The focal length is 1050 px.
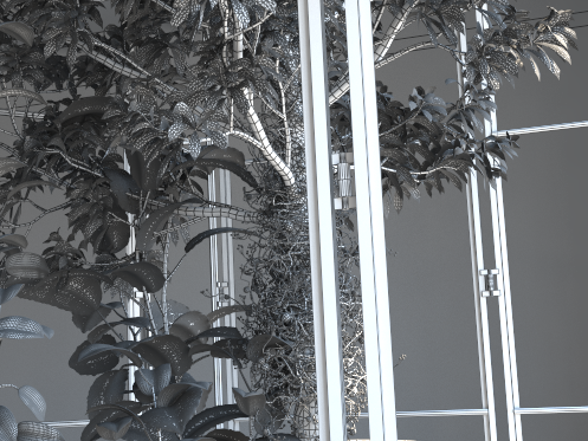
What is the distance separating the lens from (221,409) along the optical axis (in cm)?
298

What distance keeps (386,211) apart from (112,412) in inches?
46.8

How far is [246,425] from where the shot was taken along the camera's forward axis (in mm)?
8067

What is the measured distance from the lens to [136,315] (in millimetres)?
3820

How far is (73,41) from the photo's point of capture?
271cm

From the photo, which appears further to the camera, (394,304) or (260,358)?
(394,304)

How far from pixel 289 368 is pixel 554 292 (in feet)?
16.8

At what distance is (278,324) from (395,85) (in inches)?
217

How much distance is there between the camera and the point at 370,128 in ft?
6.53

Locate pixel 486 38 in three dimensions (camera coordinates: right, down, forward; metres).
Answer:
(0.46, -0.44, 2.54)

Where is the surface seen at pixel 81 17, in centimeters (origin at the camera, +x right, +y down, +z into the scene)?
(-55, -53, 269)

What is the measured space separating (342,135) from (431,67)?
4.49 metres

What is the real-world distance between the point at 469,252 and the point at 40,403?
579cm

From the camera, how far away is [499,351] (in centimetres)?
760

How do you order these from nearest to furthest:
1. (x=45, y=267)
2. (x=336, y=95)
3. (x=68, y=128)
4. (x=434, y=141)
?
(x=45, y=267), (x=336, y=95), (x=68, y=128), (x=434, y=141)

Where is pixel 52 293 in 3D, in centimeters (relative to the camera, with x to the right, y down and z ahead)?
(-74, 23, 318)

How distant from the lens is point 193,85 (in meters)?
2.41

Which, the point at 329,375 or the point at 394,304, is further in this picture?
the point at 394,304

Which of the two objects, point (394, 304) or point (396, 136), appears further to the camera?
point (394, 304)

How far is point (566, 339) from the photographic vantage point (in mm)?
7479

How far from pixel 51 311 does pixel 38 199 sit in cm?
98

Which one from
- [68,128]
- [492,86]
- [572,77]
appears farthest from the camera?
[572,77]

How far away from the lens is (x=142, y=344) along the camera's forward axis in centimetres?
293
